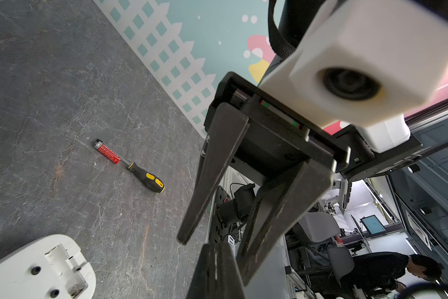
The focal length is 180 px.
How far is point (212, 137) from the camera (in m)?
0.120
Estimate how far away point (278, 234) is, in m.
0.115
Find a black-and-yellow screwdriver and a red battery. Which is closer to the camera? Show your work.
Black-and-yellow screwdriver: at (149, 179), depth: about 38.1 cm
Red battery: at (109, 154), depth: about 34.2 cm
Depths: 34.2 < 38.1
Closer: red battery
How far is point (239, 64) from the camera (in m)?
0.626
